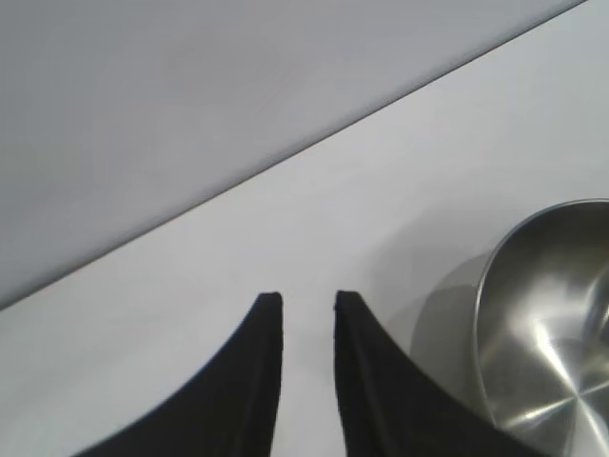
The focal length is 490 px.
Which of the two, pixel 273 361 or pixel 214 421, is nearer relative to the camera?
pixel 214 421

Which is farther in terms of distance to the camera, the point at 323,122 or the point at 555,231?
the point at 323,122

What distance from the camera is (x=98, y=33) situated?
0.257 meters

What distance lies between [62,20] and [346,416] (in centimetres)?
24.1

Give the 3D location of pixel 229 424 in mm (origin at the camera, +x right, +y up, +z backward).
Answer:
(-12, -29, -64)

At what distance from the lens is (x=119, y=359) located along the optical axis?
31.7 centimetres

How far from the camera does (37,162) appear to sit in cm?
28.5

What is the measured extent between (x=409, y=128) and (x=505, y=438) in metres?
0.411

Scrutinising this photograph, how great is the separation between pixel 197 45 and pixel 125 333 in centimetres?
19.9

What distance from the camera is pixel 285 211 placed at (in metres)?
0.389

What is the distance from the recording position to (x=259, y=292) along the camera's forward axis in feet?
1.154

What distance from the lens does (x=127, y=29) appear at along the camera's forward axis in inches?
10.43

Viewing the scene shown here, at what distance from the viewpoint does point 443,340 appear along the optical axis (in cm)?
34.8

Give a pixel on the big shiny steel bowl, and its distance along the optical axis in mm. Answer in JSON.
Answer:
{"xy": [552, 325], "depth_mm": 348}

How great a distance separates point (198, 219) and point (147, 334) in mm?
97

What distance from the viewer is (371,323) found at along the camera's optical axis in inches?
3.86

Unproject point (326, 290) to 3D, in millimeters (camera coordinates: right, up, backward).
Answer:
(7, -61, -358)

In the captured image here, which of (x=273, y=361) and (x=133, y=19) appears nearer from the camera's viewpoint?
(x=273, y=361)
